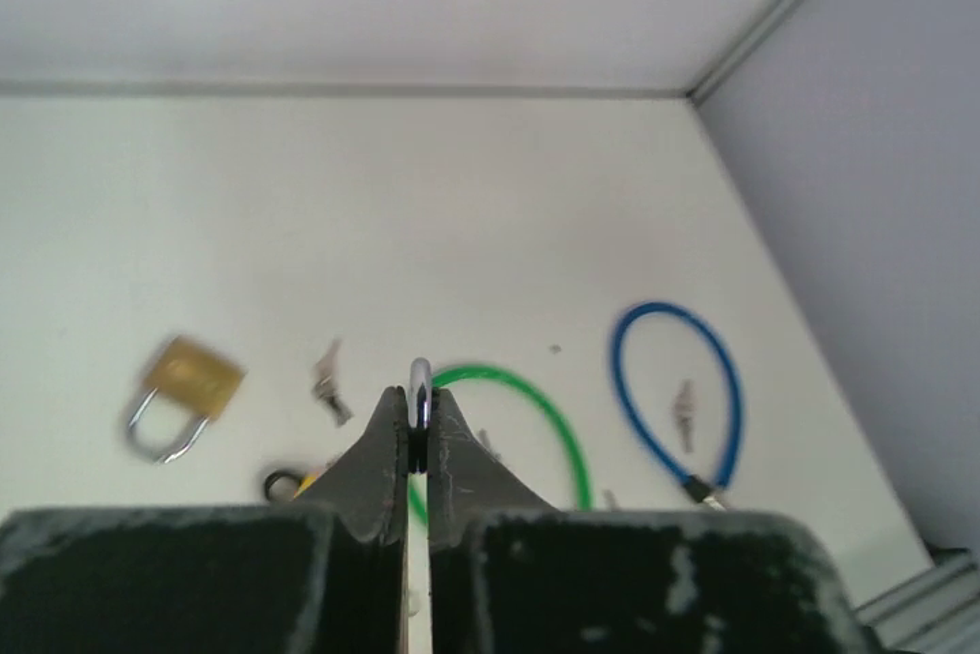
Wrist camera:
the small brass padlock seen at (193, 375) span across: 62mm
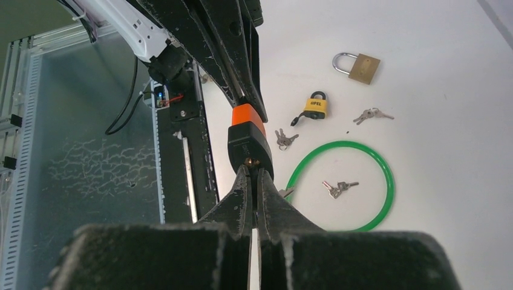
the small padlock seen at (366, 64) span across: 58mm
